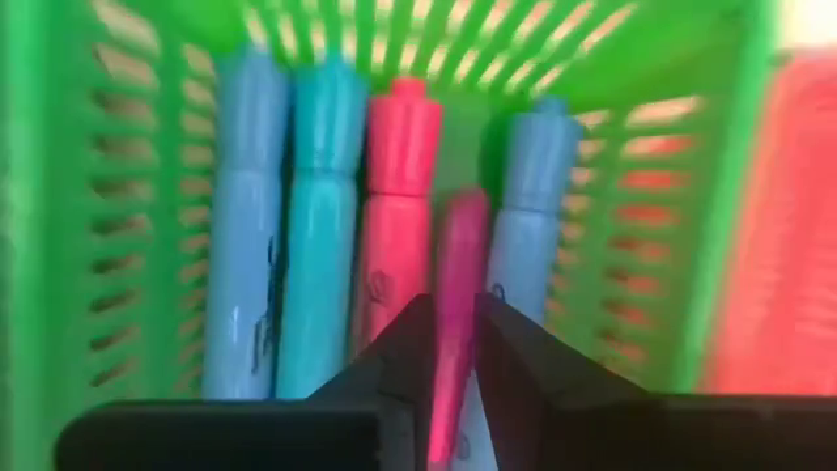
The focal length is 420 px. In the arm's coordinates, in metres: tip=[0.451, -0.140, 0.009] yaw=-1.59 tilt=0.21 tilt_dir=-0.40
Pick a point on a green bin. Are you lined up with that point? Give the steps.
Green bin: at (54, 196)
Where the gripper would land: (455, 309)
Offset right in the image ≈ -0.071 m
Offset up in the image ≈ 0.032 m
Image right, in the arm's axes = (cos(yaw), sin(yaw)) = (cos(-1.59), sin(-1.59)) = (-0.019, -1.000)
Image up, in the arm's axes = (-sin(yaw), cos(yaw)) = (1.000, -0.019)
Move = offset right * image right + offset up * image up = -0.071 * (-0.019, -1.000) + 0.032 * (1.000, -0.019) = (0.033, 0.070) m
Target = tip + move = (0.451, -0.140) + (0.033, 0.070) = (0.484, -0.070) m
Distance to move = sqrt(0.033^2 + 0.070^2) = 0.077 m
Lined up (within 0.02 m)? 0.077 >= 0.02, so no
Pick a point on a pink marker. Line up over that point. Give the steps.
Pink marker: at (459, 255)
Where the gripper would land: (455, 309)
Offset right in the image ≈ 0.001 m
Offset up in the image ≈ 0.014 m
Image right, in the arm's axes = (cos(yaw), sin(yaw)) = (cos(-1.59), sin(-1.59)) = (-0.019, -1.000)
Image up, in the arm's axes = (-sin(yaw), cos(yaw)) = (1.000, -0.019)
Move = offset right * image right + offset up * image up = 0.001 * (-0.019, -1.000) + 0.014 * (1.000, -0.019) = (0.014, -0.001) m
Target = tip + move = (0.451, -0.140) + (0.014, -0.001) = (0.465, -0.141) m
Distance to move = sqrt(0.014^2 + (-0.001)^2) = 0.014 m
Already lined up (within 0.02 m)? 0.014 < 0.02, so yes
